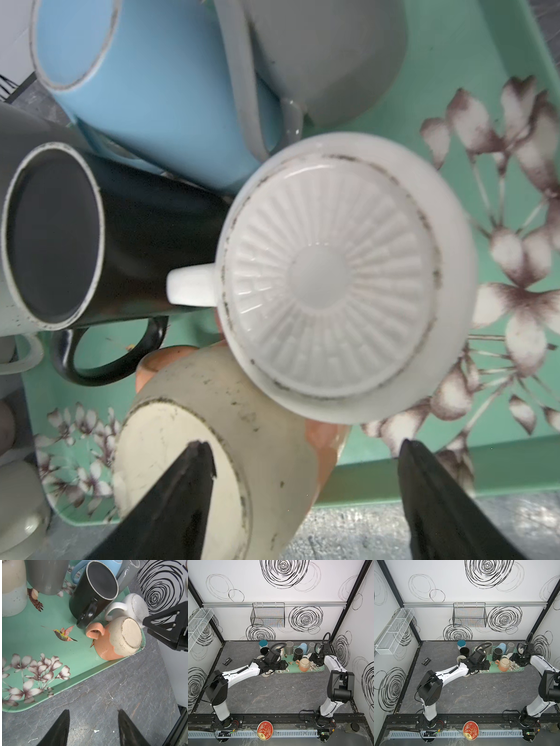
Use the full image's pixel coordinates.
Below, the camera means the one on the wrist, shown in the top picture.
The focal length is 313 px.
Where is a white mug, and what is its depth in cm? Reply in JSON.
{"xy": [333, 281], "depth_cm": 9.7}
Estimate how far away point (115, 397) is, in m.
0.269
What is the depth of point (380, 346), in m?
0.091
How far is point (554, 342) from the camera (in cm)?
14.7
